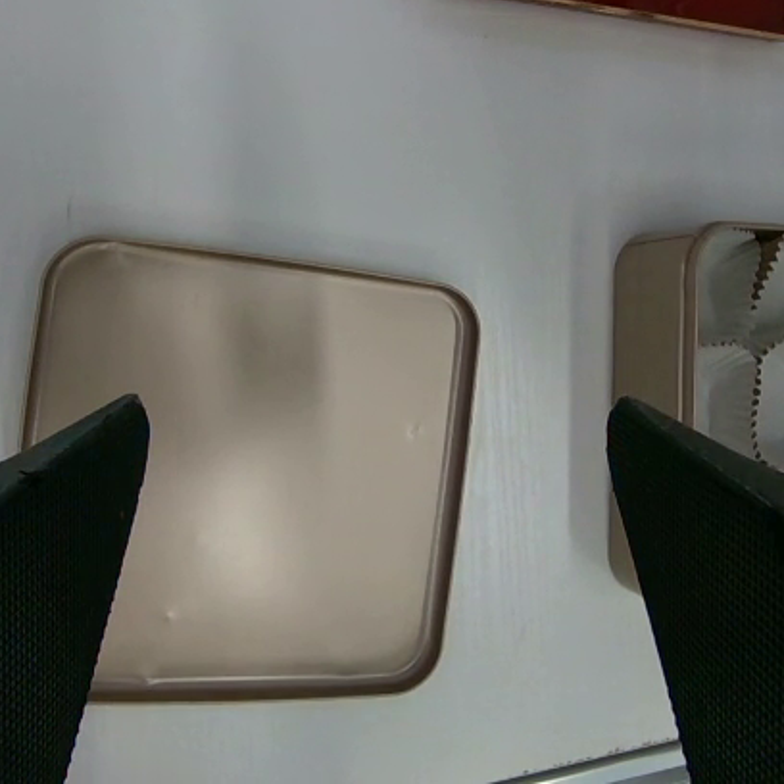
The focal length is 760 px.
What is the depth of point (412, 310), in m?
0.345
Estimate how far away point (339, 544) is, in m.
0.336
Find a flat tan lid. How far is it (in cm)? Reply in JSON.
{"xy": [248, 467], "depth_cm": 32.3}
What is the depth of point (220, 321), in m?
0.319
